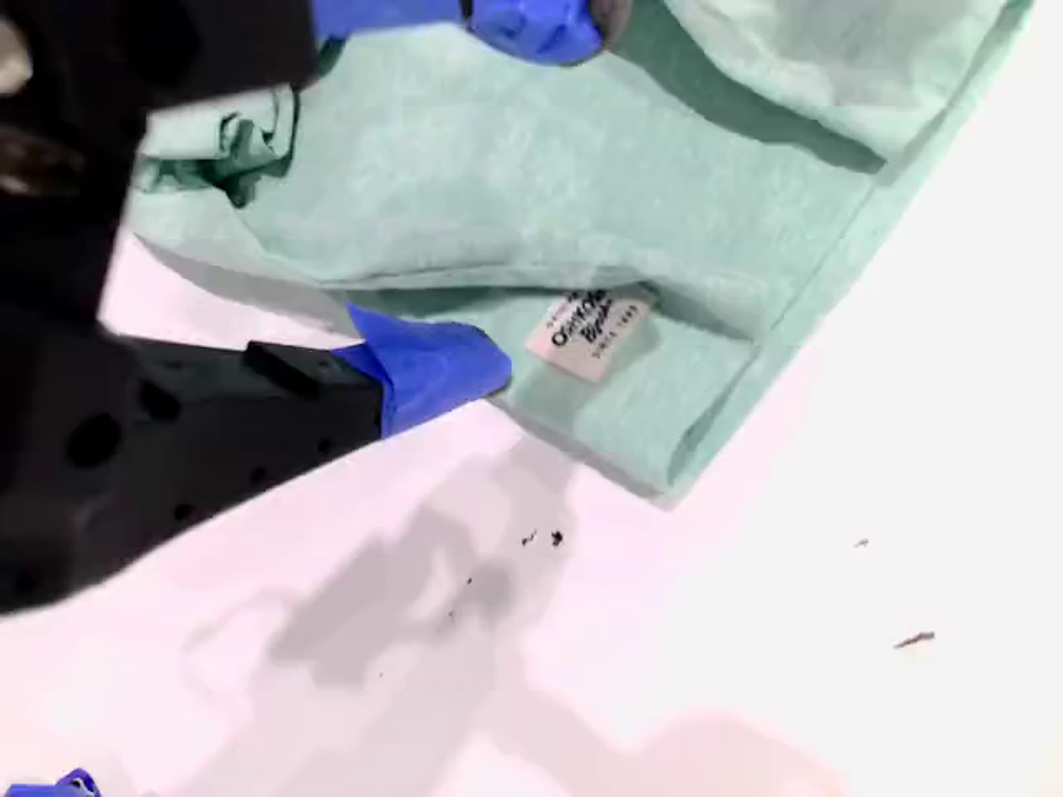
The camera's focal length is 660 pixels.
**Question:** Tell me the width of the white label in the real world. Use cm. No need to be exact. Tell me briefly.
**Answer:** About 2 centimeters across.

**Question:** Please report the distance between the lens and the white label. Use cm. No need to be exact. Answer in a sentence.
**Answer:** The white label sits about 12 centimeters away.

